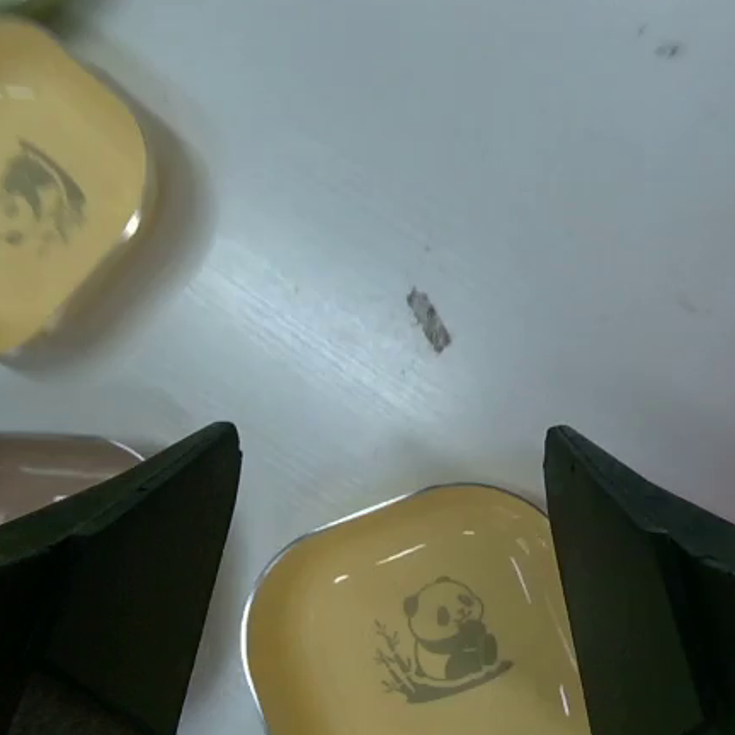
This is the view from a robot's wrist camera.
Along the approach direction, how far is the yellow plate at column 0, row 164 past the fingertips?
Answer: 0.211 m
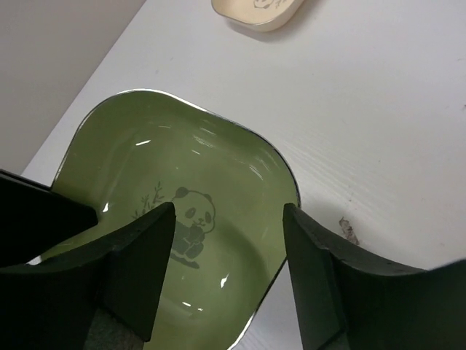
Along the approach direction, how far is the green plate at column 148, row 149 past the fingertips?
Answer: 0.054 m
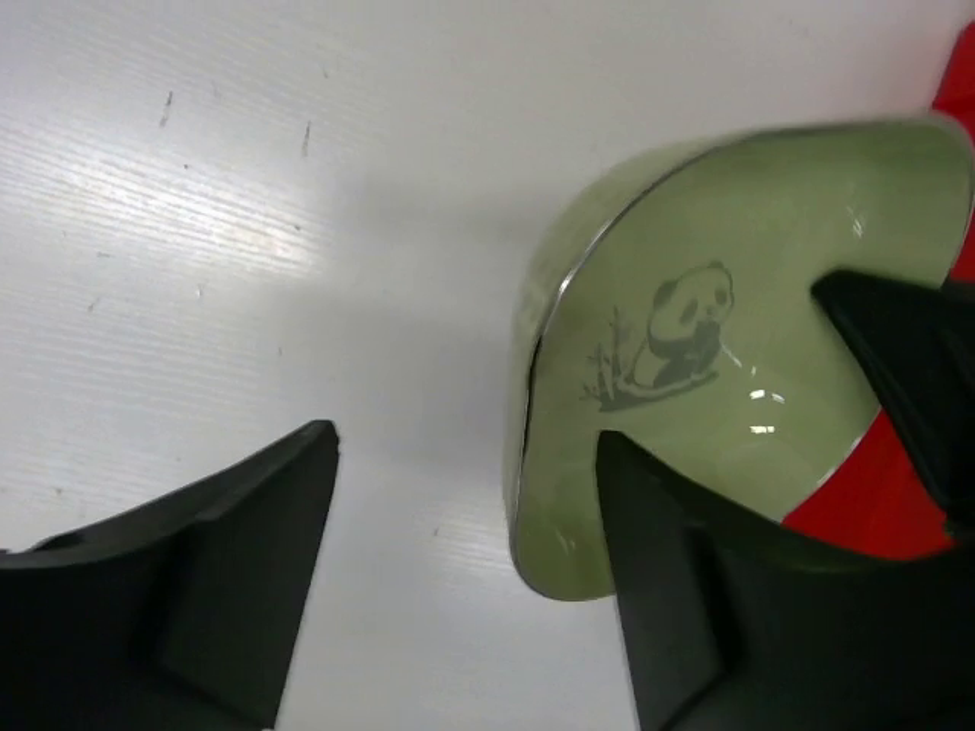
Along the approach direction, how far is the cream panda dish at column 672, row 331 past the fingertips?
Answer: 0.045 m
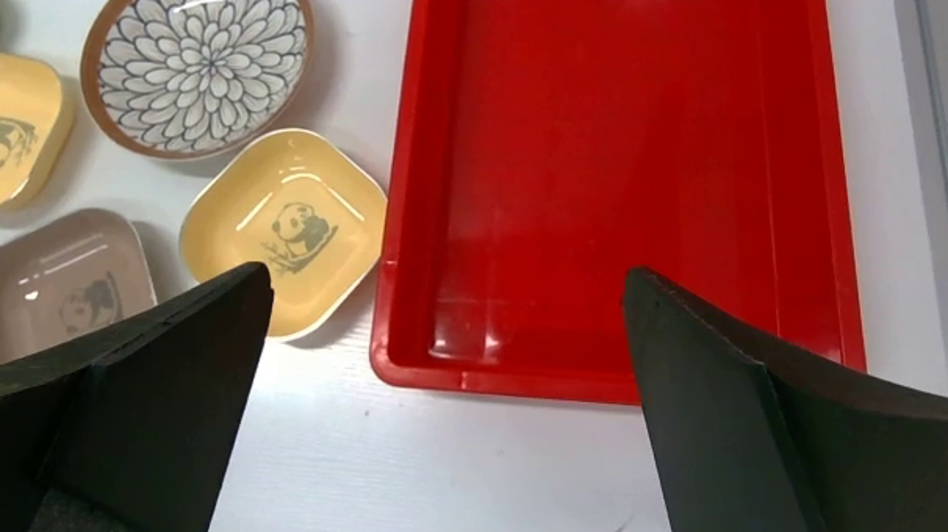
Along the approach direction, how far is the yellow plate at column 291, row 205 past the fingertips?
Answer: 0.233 m
